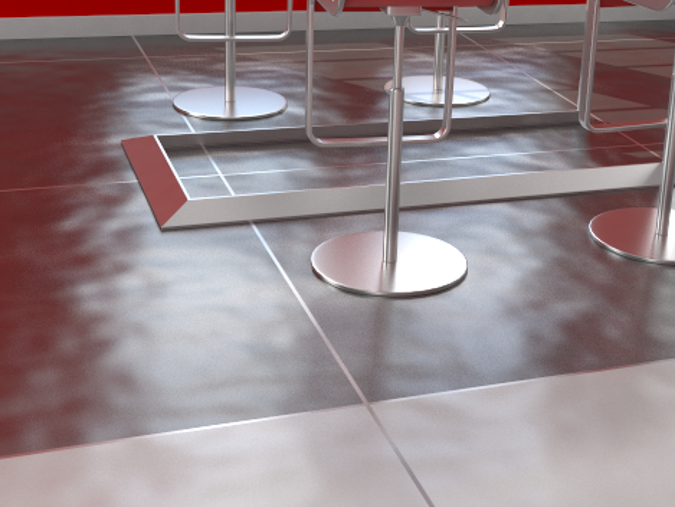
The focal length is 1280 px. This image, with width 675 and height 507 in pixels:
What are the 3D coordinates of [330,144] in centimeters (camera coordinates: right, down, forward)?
(-2, -29, 342)

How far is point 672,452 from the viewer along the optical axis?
2.56 m

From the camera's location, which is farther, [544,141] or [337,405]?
[544,141]

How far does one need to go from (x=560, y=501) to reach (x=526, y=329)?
73 centimetres

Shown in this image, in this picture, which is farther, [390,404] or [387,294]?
[387,294]

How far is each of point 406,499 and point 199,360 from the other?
0.69m

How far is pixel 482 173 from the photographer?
412cm

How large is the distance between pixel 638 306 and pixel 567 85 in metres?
2.14

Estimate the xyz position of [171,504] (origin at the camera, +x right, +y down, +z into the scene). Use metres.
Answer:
(-0.30, 0.45, 2.39)

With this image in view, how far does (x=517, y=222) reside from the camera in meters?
3.73

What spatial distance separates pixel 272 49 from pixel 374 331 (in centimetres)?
276

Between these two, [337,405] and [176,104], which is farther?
[176,104]

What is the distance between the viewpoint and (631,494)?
2425 mm

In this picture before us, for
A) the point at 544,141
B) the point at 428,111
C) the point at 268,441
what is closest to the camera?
the point at 268,441

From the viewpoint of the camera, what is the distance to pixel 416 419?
268 centimetres

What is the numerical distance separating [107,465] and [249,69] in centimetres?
296

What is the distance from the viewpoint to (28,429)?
8.64 ft

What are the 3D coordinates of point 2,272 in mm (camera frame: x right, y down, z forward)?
(-837, 45, 3328)

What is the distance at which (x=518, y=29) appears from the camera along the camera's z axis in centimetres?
611

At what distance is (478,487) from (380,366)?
0.51 m

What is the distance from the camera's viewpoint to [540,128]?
460 centimetres

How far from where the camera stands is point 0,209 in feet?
12.2

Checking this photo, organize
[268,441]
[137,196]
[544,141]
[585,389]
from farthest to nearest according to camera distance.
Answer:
[544,141] > [137,196] > [585,389] > [268,441]
